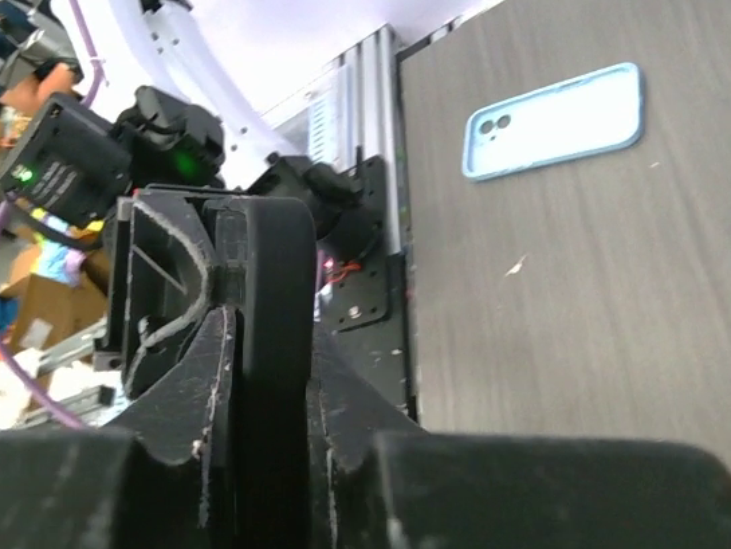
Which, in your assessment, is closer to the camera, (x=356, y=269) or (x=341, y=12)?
(x=356, y=269)

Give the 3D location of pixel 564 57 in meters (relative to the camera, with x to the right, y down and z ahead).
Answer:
(0.181, -0.201, 0.557)

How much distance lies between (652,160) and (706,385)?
17.3 centimetres

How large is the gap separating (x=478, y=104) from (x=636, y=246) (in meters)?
0.230

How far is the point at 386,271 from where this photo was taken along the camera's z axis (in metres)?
0.579

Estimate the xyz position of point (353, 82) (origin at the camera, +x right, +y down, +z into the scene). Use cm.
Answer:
(-1.7, -24.7, 74.6)

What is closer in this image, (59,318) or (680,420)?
(680,420)

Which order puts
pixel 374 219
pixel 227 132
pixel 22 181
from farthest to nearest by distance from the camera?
pixel 374 219 → pixel 227 132 → pixel 22 181

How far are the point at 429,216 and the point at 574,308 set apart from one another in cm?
17.6

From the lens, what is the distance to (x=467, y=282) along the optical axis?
1.733 feet

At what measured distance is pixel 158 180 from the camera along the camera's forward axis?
0.354 meters

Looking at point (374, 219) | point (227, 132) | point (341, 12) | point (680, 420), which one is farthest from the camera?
point (341, 12)

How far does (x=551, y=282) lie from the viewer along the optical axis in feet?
1.572

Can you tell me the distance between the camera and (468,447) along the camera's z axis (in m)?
0.036

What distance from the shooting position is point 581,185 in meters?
0.496

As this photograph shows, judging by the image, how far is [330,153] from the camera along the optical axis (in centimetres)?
71.7

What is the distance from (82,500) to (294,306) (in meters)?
0.065

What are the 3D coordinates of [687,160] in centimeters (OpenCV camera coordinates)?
(23.1, -8.3, 45.1)

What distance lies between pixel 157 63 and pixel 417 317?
312mm

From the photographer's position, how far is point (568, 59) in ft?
1.812

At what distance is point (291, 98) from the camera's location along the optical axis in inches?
32.51

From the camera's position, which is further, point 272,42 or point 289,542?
point 272,42

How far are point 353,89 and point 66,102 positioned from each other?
48.2 cm
